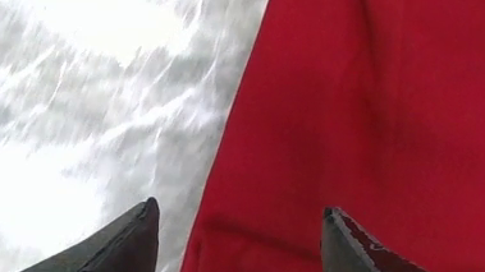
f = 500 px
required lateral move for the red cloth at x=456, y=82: right
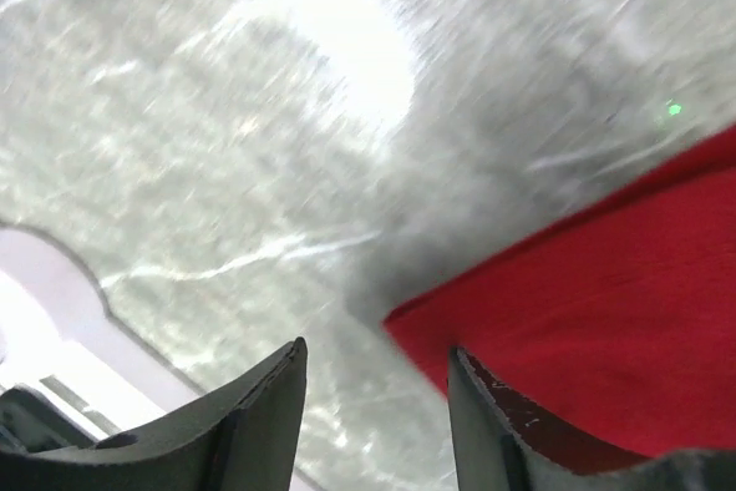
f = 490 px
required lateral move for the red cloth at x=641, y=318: right
